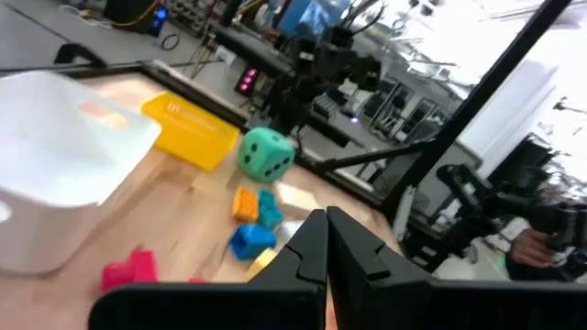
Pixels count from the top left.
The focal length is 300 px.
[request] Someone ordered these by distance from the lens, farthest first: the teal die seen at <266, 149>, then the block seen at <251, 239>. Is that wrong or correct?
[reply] correct
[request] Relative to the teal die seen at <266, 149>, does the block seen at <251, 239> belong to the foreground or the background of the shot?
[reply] the foreground
